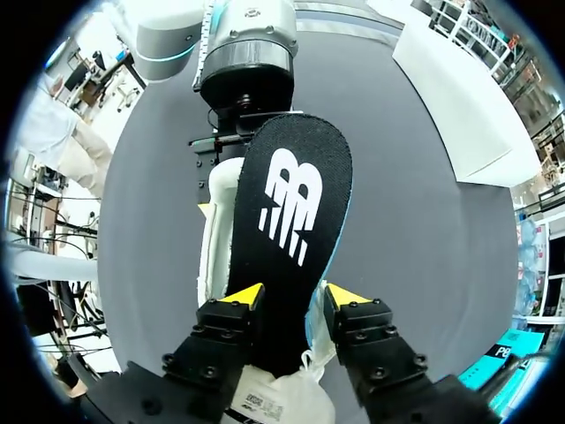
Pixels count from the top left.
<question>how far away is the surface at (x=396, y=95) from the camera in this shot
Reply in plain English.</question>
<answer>The picture puts the surface at (x=396, y=95) at a depth of 26.1 cm.</answer>
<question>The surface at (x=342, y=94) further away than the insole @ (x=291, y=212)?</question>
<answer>yes</answer>
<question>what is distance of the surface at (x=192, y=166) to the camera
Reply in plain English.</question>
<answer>The camera is separated from the surface at (x=192, y=166) by 22.7 cm.</answer>
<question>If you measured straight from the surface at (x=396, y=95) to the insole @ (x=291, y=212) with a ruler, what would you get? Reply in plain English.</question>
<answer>The straight-line distance between the surface at (x=396, y=95) and the insole @ (x=291, y=212) is 34.5 cm.</answer>
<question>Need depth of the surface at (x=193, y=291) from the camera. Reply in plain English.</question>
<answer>From the lens, the surface at (x=193, y=291) is about 19.2 cm away.</answer>
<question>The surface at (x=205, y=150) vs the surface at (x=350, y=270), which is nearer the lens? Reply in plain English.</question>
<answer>Checking the surface at (x=205, y=150) against the surface at (x=350, y=270), the one with less depth is the surface at (x=205, y=150).</answer>
